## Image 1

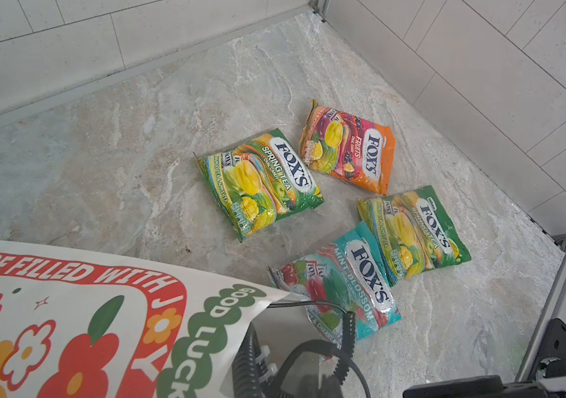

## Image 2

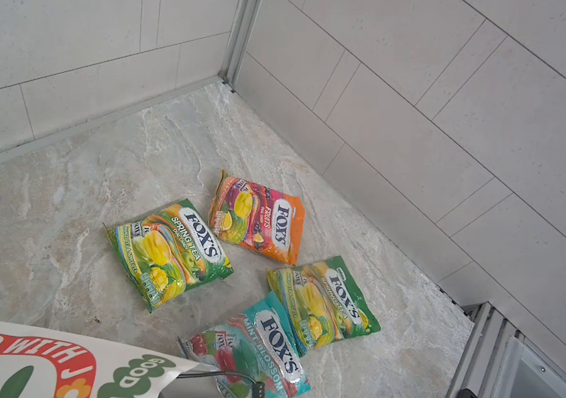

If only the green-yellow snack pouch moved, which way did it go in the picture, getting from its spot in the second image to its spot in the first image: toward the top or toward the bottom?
toward the top
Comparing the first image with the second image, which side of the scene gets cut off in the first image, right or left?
right
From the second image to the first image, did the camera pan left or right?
left
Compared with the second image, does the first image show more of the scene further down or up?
down
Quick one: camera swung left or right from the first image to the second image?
right
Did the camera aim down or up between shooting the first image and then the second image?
up
